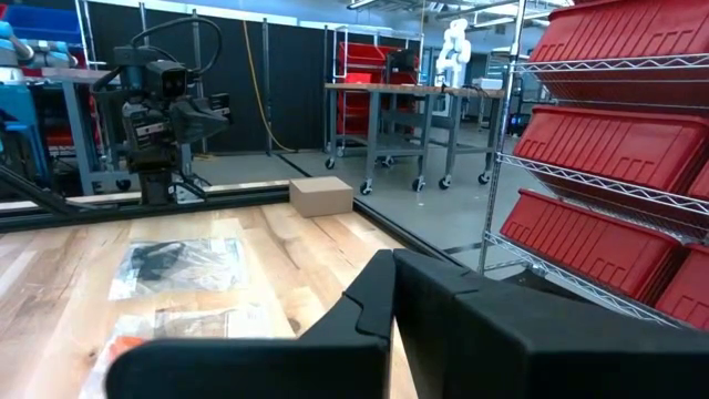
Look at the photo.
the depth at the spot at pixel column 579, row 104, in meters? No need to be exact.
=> 1.3 meters.
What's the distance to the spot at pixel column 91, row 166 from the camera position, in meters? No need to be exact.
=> 2.3 meters.
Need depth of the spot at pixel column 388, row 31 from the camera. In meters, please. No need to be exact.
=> 4.3 meters.
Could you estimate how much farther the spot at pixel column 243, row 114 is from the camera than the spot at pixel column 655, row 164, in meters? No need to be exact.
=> 3.1 meters.
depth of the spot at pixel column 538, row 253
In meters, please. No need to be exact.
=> 1.3 meters.
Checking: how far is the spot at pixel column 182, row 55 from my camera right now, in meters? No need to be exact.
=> 3.3 meters.
